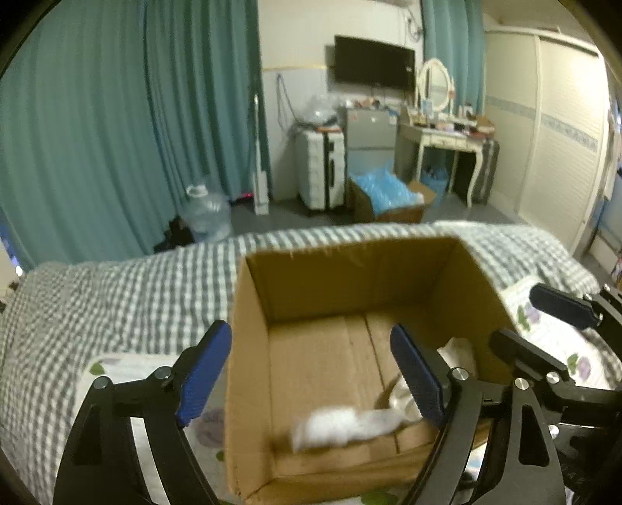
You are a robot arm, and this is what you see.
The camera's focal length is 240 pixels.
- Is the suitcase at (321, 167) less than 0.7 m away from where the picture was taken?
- nope
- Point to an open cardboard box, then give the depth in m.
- (311, 373), 0.23 m
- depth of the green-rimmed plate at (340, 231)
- This photo doesn't show any green-rimmed plate.
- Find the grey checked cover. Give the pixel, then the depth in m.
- (136, 280), 0.33 m
